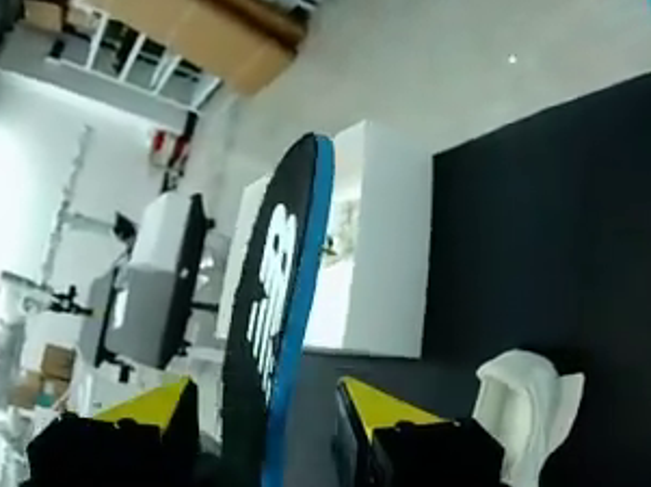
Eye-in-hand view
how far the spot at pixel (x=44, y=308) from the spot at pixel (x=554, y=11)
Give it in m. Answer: Approximately 2.198 m.
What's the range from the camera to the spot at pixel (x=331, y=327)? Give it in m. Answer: Somewhere near 0.558 m.
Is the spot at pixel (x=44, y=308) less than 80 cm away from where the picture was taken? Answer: no
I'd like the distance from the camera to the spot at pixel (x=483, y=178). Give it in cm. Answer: 60.2 cm.
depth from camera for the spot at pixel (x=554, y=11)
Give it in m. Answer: Maybe 1.410 m.
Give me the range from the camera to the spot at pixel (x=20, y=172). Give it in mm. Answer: Maybe 3893 mm.
